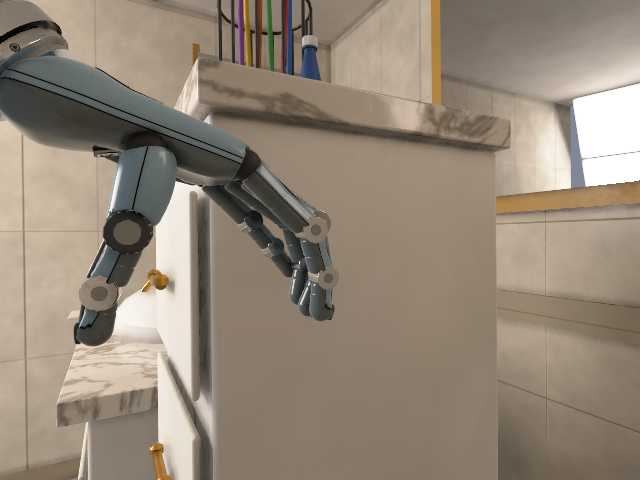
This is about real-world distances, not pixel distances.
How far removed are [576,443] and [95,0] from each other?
9.113 feet

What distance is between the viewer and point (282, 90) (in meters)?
0.46

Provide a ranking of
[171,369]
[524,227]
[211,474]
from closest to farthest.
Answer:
[211,474] → [171,369] → [524,227]

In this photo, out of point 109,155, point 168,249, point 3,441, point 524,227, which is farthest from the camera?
point 3,441

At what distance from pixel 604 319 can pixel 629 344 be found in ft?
0.28

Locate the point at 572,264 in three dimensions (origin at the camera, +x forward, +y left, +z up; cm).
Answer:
(124.7, -80.7, -7.8)

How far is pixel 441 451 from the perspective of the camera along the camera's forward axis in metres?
0.60

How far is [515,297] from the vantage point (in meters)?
1.41

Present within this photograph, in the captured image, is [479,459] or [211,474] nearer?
[211,474]

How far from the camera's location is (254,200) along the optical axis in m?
0.28

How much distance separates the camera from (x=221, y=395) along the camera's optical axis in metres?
0.44

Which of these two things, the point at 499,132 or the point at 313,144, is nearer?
the point at 313,144

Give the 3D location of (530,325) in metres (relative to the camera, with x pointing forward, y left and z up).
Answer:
(1.375, -0.741, -0.301)

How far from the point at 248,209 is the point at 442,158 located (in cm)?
40.2

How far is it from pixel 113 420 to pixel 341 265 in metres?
0.71

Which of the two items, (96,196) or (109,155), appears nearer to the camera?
(109,155)

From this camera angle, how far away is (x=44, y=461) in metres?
1.86

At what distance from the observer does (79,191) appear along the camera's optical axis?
1.93 meters

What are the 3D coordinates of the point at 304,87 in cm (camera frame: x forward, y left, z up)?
(47.2, 1.9, 18.4)

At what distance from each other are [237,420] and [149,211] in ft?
1.08

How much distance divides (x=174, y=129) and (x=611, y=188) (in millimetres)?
1300

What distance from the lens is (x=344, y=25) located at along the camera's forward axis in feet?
7.71

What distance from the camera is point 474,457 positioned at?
632 mm
